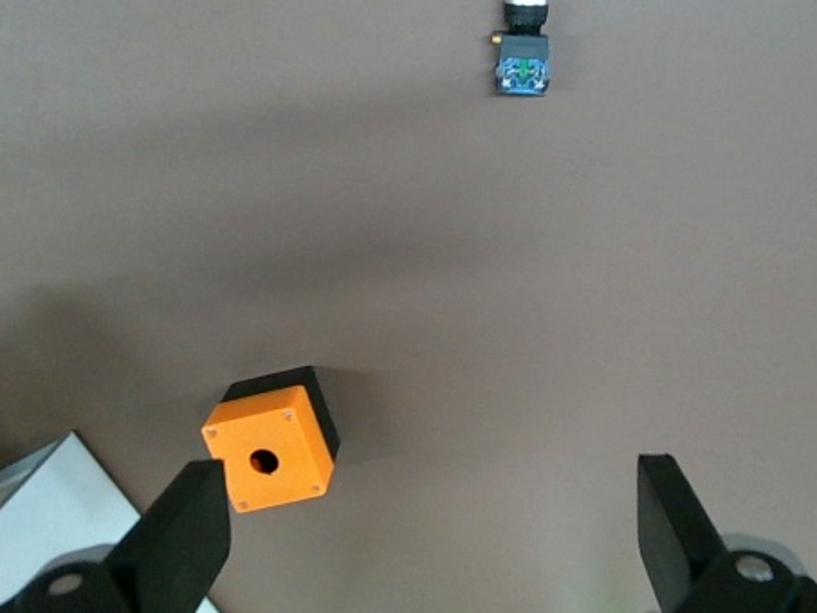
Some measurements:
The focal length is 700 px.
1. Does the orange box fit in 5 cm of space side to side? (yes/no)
No.
